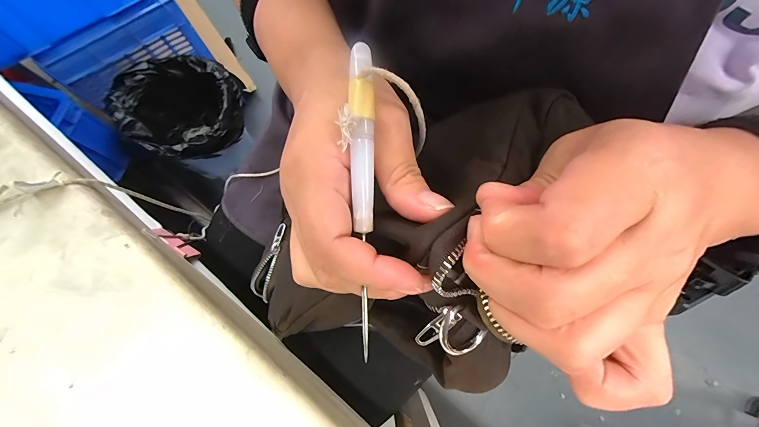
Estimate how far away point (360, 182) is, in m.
0.13
